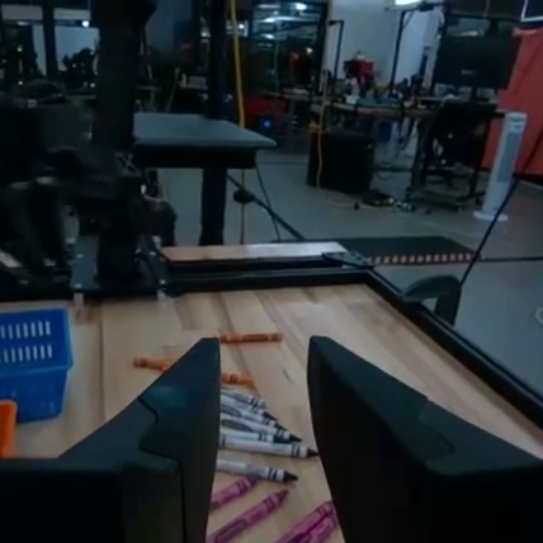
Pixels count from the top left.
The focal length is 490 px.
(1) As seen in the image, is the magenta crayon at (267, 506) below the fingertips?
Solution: yes
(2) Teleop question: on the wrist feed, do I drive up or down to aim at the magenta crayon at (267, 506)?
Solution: down
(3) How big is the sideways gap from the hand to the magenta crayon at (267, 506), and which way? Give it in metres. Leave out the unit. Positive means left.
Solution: -0.027
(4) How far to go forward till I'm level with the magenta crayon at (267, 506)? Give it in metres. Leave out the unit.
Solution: 0.173
